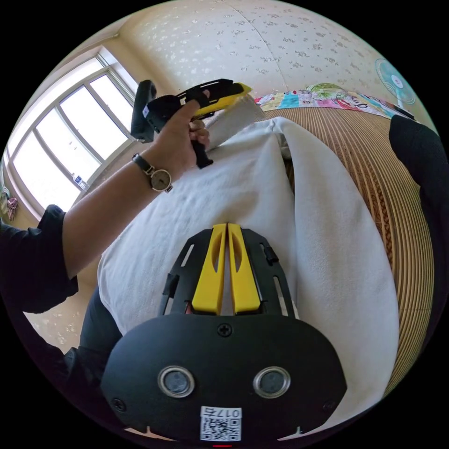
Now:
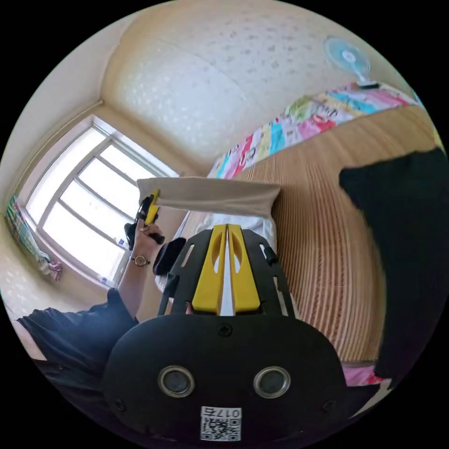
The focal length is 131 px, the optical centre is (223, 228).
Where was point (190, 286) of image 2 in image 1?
on the gripper
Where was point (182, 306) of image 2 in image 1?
on the gripper
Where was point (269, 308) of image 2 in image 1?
on the gripper
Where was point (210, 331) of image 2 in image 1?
on the gripper
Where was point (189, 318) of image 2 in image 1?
on the gripper
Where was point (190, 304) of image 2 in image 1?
on the gripper
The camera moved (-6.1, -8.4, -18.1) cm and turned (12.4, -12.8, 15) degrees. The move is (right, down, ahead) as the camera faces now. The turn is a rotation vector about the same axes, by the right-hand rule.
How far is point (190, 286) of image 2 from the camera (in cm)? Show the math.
Match in image 1: it moves with the camera, so can't triangulate
Depth by eye ≈ 6.8 cm
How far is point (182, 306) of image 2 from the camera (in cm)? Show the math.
Match in image 1: it moves with the camera, so can't triangulate
Depth by eye ≈ 5.7 cm
